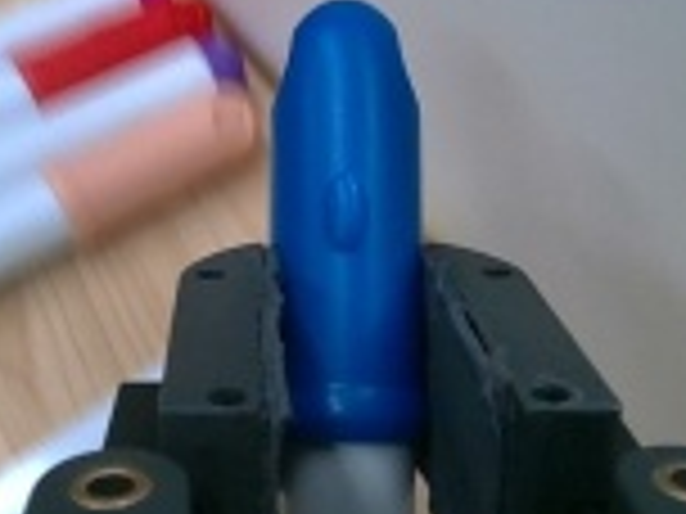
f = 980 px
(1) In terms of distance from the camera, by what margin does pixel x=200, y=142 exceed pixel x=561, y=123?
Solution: My estimate is 6.0 cm.
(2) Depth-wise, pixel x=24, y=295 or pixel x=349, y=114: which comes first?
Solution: The nearer one is pixel x=349, y=114.
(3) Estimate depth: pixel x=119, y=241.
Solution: Depth: 19.7 cm.
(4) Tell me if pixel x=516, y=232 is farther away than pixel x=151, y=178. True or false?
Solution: false
